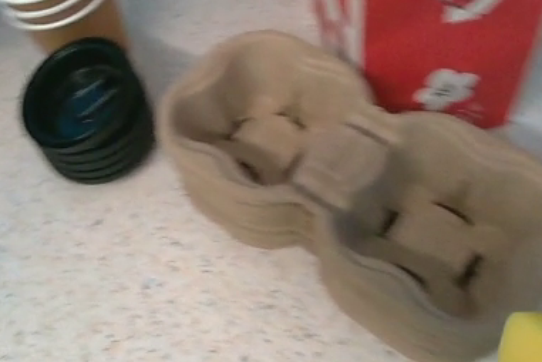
the cardboard carrier at (367, 193) L/R: right
fingertip plane to the cardboard carrier at (367, 193): 0.17m
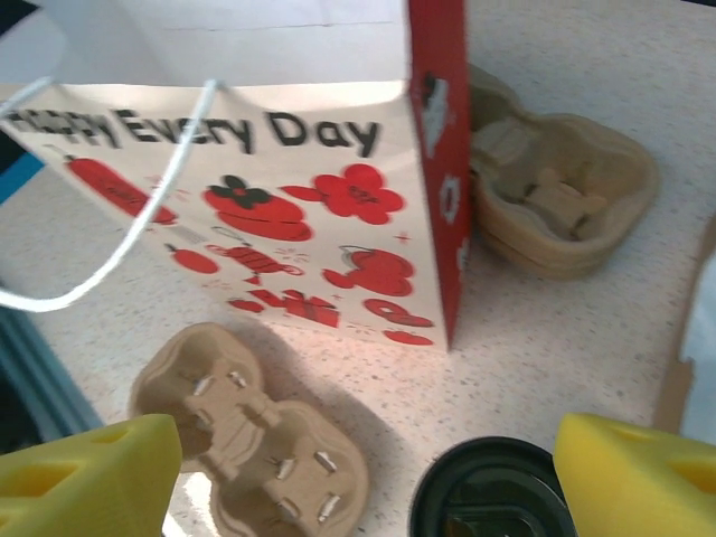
the black lid at (492, 497) L/R: right
fingertip plane to the black lid at (492, 497): 0.07m
